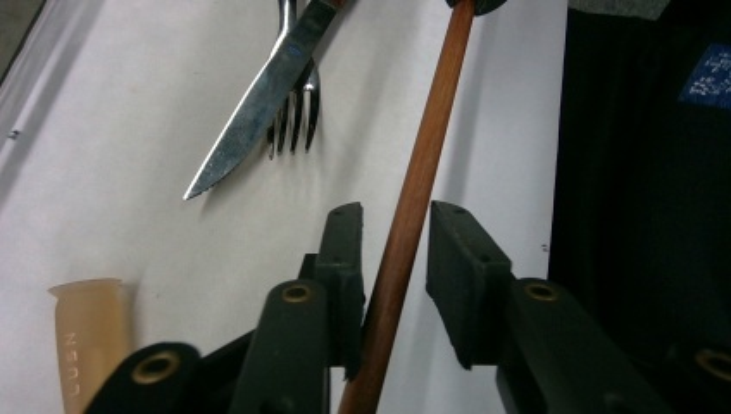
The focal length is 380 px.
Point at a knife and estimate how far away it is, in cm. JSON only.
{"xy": [269, 88], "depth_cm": 15.6}
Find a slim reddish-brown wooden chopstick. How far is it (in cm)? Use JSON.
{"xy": [361, 394], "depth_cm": 7.5}
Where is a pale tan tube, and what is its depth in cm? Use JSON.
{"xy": [92, 309], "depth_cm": 12.6}
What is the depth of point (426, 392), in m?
0.132
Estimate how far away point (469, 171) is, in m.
0.155
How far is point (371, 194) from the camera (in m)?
0.152
